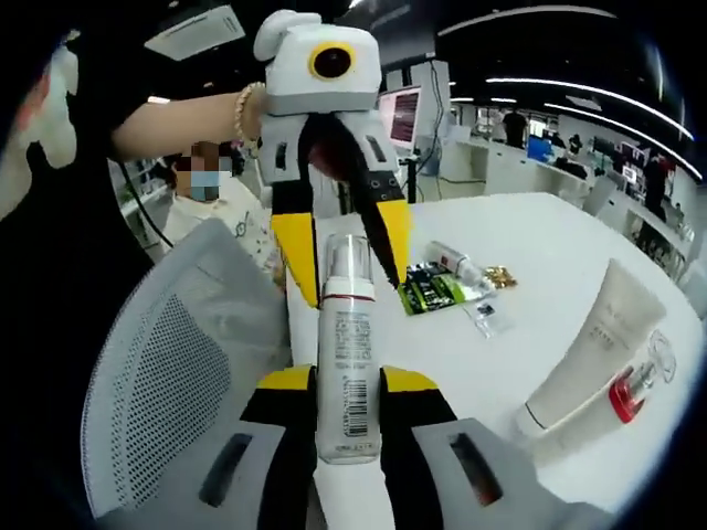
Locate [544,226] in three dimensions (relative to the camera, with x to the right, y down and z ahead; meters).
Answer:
(0.566, -0.115, 0.504)

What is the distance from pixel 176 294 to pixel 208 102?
0.222 m

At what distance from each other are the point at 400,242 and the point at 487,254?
0.389 m

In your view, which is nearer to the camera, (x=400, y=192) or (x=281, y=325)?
(x=400, y=192)

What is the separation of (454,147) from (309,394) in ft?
12.858

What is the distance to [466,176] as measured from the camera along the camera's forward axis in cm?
332.7

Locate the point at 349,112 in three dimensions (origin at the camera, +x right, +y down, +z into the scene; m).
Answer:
(-0.001, -0.113, 0.144)

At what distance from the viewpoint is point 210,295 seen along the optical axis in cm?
24.1

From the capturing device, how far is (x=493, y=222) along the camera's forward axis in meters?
0.541

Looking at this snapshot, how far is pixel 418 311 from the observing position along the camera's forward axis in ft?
1.042

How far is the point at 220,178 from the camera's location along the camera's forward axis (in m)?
0.707

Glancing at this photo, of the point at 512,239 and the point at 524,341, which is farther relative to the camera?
the point at 512,239

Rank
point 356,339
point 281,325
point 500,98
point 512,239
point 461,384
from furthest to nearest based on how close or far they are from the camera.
point 500,98
point 512,239
point 281,325
point 461,384
point 356,339

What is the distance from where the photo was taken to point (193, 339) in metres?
0.194

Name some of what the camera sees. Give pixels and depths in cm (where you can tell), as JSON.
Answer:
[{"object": "white tube", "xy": [592, 353]}, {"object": "white mesh chair", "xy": [178, 366]}, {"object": "small tube", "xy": [451, 258], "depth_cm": 36.9}, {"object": "barcode label", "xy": [356, 409], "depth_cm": 8.6}]

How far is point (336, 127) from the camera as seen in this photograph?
0.478ft

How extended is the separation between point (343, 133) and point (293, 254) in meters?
0.096

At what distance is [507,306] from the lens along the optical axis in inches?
11.74
